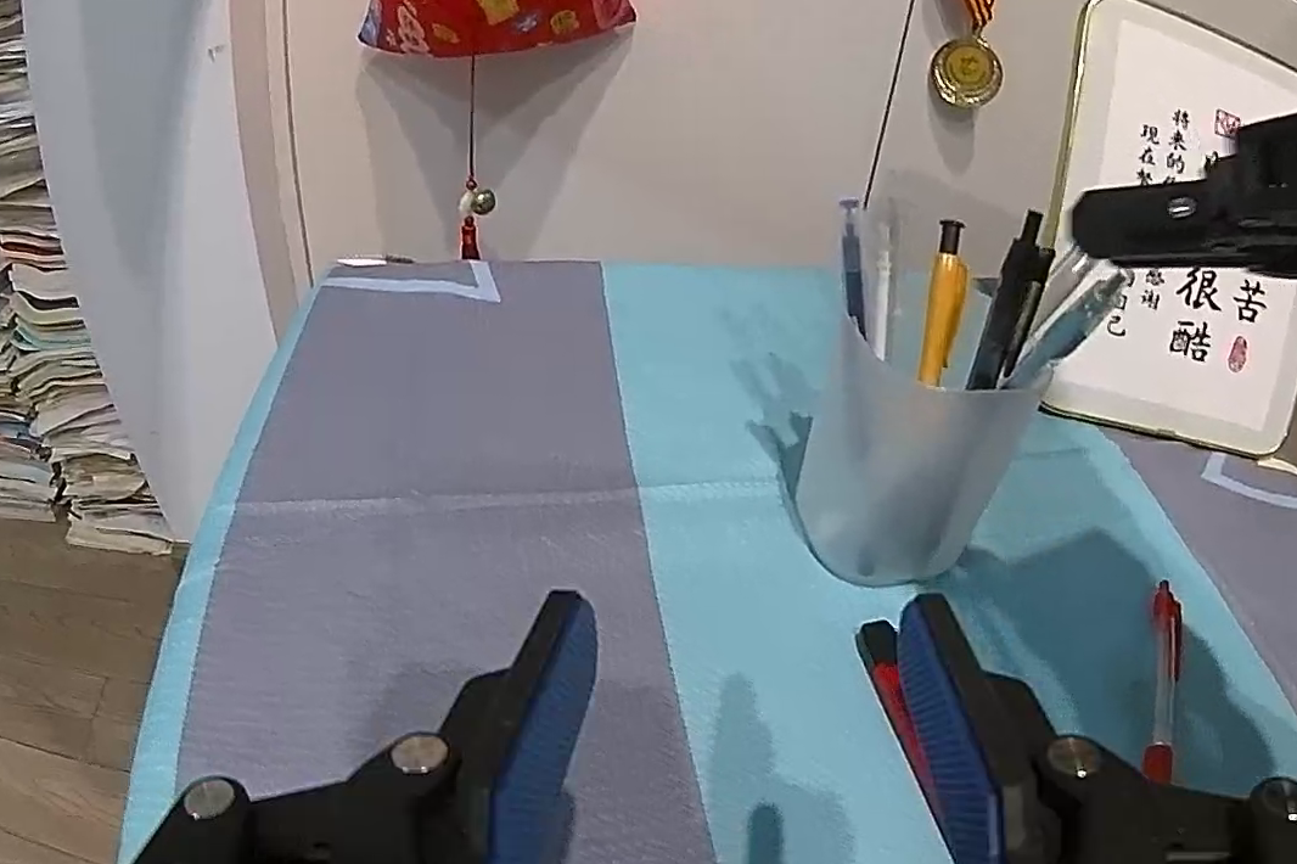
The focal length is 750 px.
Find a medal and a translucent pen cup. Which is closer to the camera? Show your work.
Medal: pixel (966, 74), depth: about 58.5 cm
Translucent pen cup: pixel (905, 459), depth: about 23.7 cm
Comparison: 23.7 < 58.5
Answer: translucent pen cup
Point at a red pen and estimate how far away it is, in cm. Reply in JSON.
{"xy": [1168, 618], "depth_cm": 27.5}
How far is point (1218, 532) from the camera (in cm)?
33.0
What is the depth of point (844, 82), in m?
0.589
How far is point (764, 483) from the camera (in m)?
0.310
